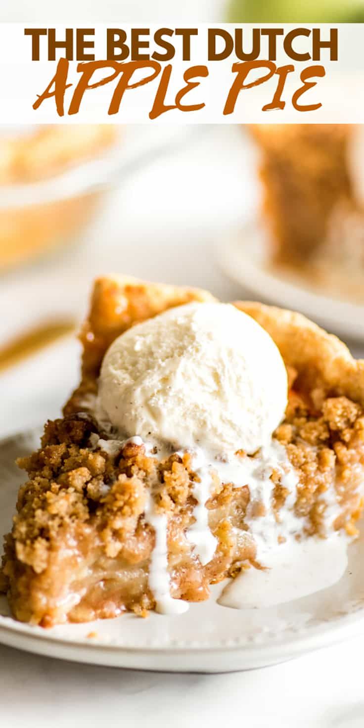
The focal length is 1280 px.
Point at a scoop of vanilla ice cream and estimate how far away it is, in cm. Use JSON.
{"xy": [195, 380], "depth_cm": 36.0}
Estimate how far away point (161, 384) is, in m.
0.361
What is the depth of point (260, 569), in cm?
35.4
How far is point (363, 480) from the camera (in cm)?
36.9
